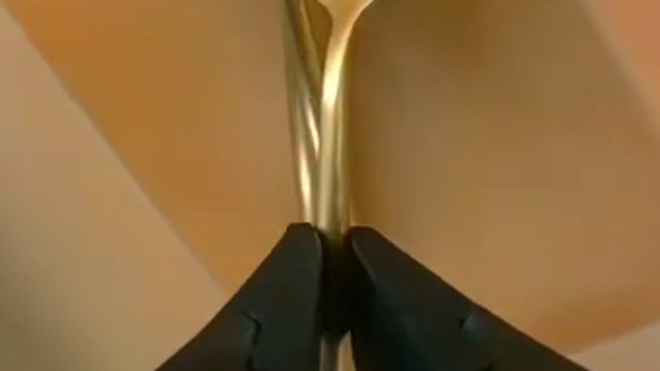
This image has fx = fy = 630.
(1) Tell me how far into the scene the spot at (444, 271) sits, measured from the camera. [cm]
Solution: 14.7
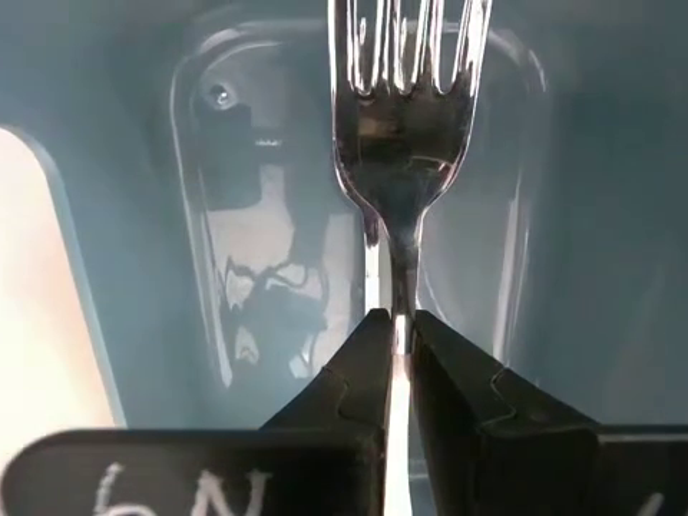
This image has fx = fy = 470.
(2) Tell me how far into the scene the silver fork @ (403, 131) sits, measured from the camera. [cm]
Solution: 9.6
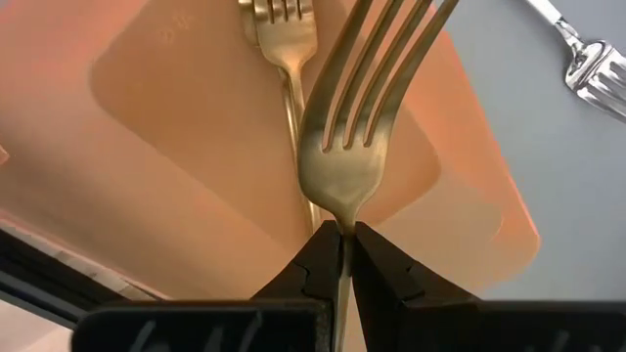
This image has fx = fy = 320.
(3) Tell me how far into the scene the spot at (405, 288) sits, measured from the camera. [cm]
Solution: 6.2
